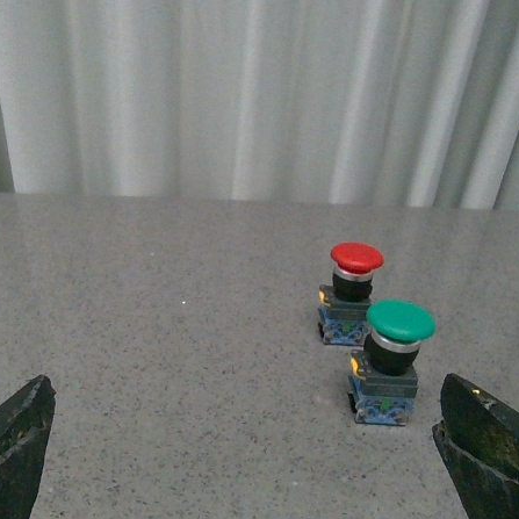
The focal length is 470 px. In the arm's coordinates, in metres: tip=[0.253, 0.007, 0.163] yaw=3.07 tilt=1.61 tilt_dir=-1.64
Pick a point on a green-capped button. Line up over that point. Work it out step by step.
Green-capped button: pixel (401, 319)
Going straight down, the gripper lands: below the picture
Error right in the picture ~ 0.112 m
Error up in the picture ~ 0.148 m
Picture right, in the arm's axes = (cos(yaw), sin(yaw)) = (cos(3.07), sin(3.07)) = (-0.997, 0.072)
Picture up, in the arm's axes = (-sin(yaw), cos(yaw)) = (-0.072, -0.997)
Move = error right * picture right + error up * picture up = 0.112 * (-0.997, 0.072) + 0.148 * (-0.072, -0.997) = (-0.122, -0.139) m
Target = tip + move = (0.253, 0.007) + (-0.122, -0.139) = (0.131, -0.132) m
Length of the move = sqrt((-0.122)**2 + (-0.139)**2) = 0.185 m
Lined up before moving (within 0.02 m)? 0.185 >= 0.02, so no
